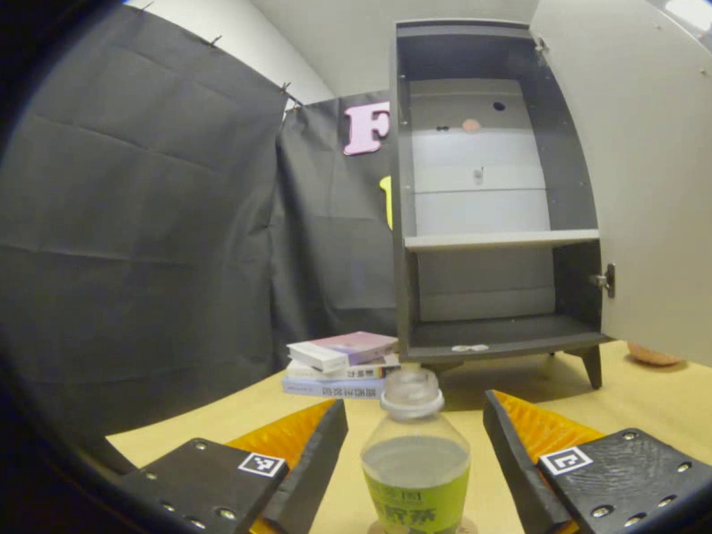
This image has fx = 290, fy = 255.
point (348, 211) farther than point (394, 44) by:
66 cm.
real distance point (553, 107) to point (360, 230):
85 cm.
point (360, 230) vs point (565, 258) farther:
Point (360, 230).
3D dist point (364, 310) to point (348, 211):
46 cm.
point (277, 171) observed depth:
124 cm.
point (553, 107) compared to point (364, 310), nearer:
Point (553, 107).
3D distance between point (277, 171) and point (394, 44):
87 cm.
